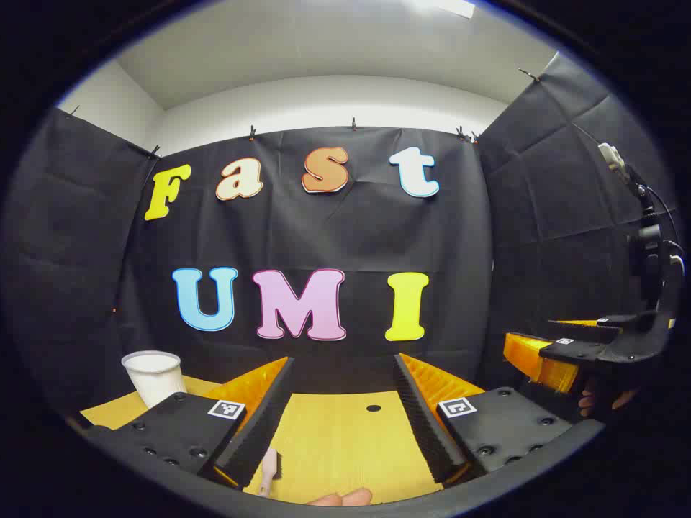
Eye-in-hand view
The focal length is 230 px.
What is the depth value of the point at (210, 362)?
778 millimetres
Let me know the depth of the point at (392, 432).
504 millimetres
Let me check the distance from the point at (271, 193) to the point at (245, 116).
680 millimetres
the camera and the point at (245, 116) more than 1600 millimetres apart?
No
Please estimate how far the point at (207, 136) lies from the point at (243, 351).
1276 millimetres
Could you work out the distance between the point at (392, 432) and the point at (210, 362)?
788 millimetres
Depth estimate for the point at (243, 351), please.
791 millimetres
